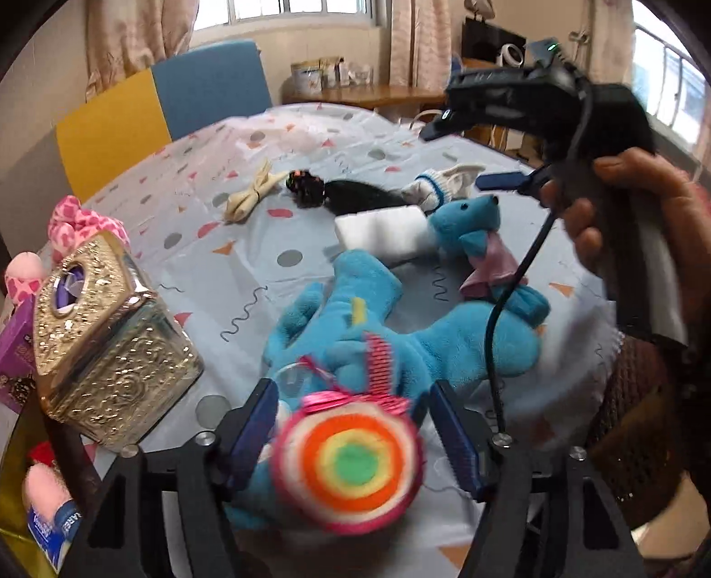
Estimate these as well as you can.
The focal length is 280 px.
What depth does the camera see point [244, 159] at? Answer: roughly 45.1 centimetres
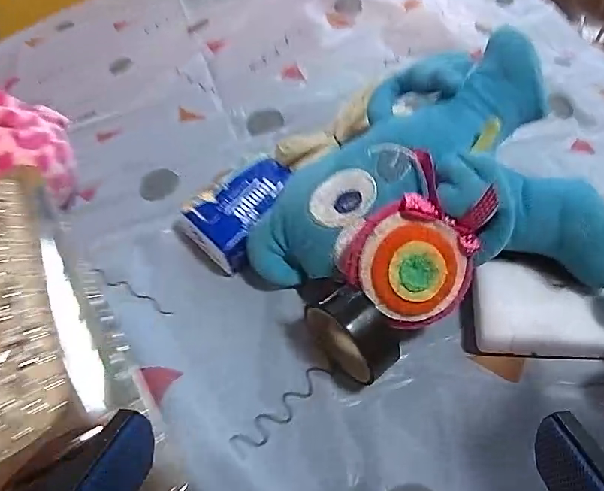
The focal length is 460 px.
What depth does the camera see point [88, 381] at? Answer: roughly 12.8 centimetres
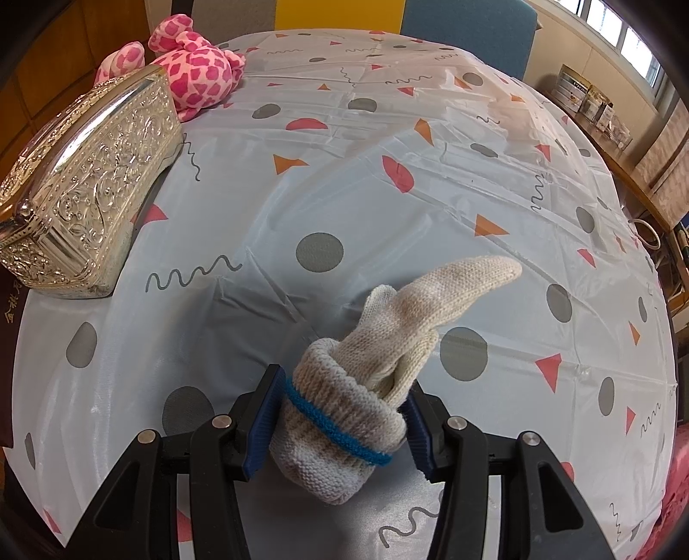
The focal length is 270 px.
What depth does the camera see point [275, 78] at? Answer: roughly 28.0 centimetres
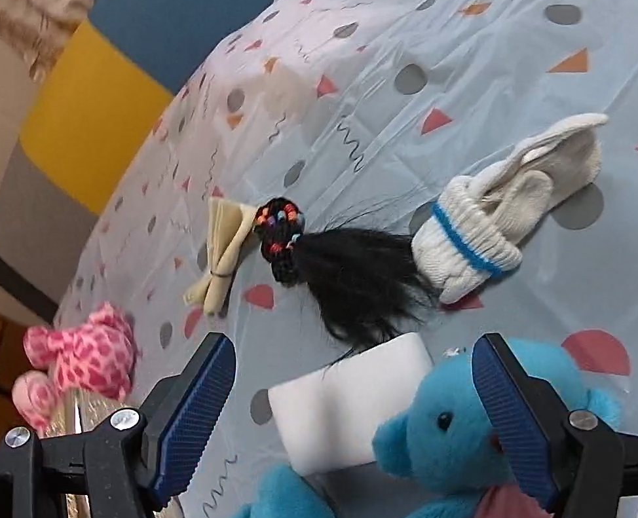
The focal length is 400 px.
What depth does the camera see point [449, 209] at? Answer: roughly 18.4 centimetres
